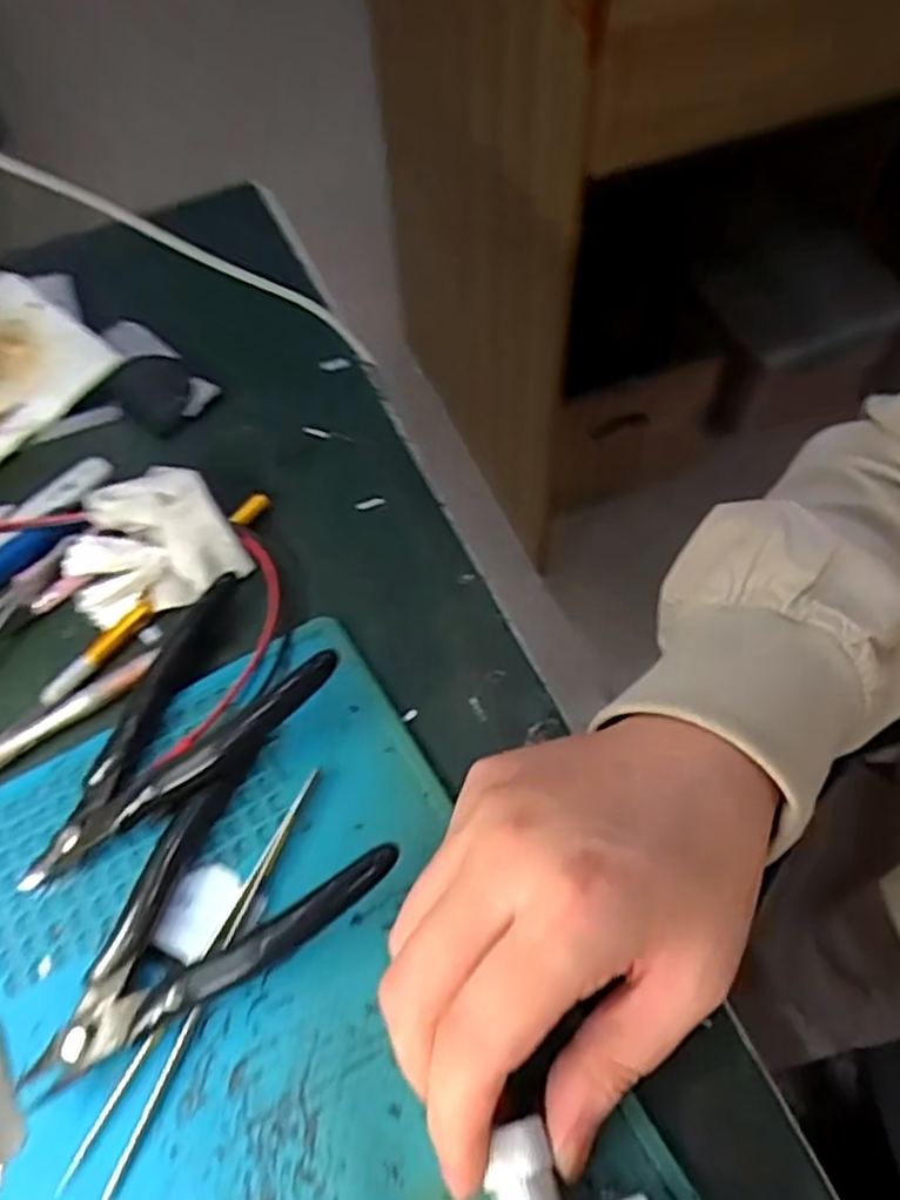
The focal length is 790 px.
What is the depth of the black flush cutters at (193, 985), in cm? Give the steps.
Opposite edges: (22, 1084), (395, 846)
True size: about 13.9 cm
Size in the image = sqrt((395 - 22)^2 + (1084 - 846)^2) = 442 px
Distance = focal length * true size / size in the image = 790 * 13.9 / 442 = 24.8 cm
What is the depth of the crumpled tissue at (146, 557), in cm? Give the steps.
Opposite edges: (63, 576), (221, 510)
True size: about 7.0 cm
Size in the image = sqrt((221 - 63)^2 + (576 - 510)^2) = 171 px
Distance = focal length * true size / size in the image = 790 * 7.0 / 171 = 32.3 cm
